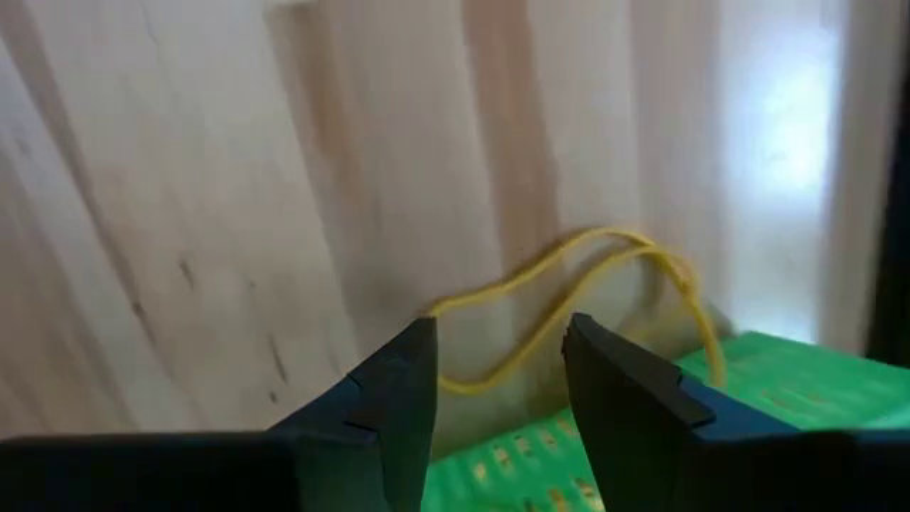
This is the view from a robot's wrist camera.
The gripper tips — how far from the green basket at column 819, row 388 in millimeters?

82 millimetres.

